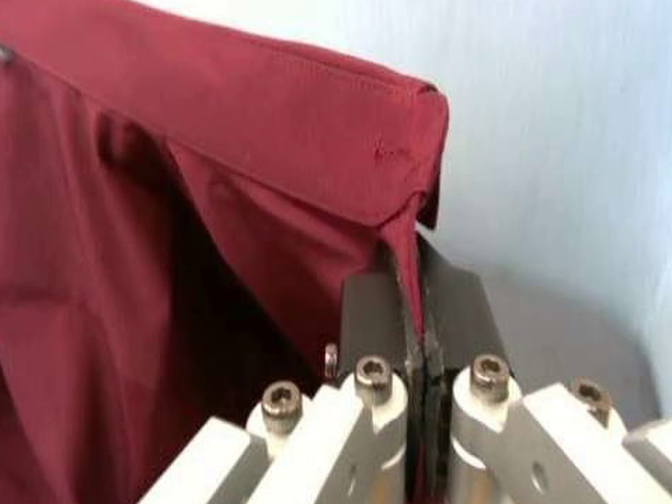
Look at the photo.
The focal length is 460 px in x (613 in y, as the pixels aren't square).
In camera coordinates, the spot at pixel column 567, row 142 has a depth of 473 mm.
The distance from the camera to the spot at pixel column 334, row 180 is 131 mm.
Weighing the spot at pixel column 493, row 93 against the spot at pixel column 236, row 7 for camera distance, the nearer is the spot at pixel column 493, row 93.
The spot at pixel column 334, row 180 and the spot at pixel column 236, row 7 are 485 mm apart.
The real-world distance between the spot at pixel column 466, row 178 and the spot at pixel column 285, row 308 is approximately 409 mm.
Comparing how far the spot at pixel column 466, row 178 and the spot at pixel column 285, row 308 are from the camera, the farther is the spot at pixel column 466, row 178.
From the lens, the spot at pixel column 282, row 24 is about 543 mm away.
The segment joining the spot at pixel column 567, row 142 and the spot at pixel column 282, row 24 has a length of 335 mm.
